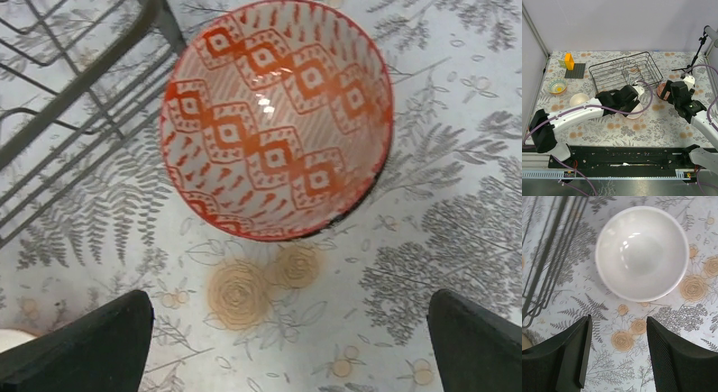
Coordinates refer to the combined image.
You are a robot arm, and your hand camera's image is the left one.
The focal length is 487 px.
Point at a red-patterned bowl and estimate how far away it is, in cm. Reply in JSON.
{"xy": [274, 118], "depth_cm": 28.2}
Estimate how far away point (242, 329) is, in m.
0.306
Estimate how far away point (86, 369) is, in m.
0.104
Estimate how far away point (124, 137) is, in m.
0.331
